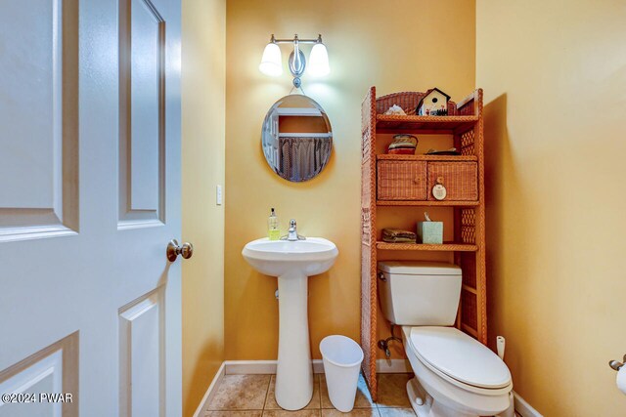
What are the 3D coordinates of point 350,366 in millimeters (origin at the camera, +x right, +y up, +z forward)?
(190, -800, 1198)

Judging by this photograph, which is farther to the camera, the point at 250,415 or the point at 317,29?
the point at 317,29

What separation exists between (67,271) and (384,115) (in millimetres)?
1415

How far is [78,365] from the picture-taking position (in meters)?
0.41

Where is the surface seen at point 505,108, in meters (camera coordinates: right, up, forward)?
(1.08, 0.56, 1.33)

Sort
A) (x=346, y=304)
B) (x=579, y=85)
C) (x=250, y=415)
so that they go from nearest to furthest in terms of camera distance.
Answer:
(x=579, y=85) < (x=250, y=415) < (x=346, y=304)

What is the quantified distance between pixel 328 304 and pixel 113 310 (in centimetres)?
127

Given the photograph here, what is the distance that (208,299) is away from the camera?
4.28ft

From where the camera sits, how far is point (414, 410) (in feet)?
4.10

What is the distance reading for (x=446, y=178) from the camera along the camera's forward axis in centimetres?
134

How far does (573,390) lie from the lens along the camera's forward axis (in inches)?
38.4

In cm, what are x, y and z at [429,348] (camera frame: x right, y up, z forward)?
(55, -66, 113)

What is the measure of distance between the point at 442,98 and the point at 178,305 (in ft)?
5.58

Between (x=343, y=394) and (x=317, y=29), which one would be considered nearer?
(x=343, y=394)

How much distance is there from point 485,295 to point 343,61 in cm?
167

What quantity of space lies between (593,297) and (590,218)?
307 millimetres

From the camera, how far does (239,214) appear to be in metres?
1.57

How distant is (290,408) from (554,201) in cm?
163

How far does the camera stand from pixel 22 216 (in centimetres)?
34

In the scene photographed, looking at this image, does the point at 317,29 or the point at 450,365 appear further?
the point at 317,29

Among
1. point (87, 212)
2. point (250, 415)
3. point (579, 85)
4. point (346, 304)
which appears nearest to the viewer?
point (87, 212)

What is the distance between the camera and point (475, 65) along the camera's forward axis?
5.17 feet

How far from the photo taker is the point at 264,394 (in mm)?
1359
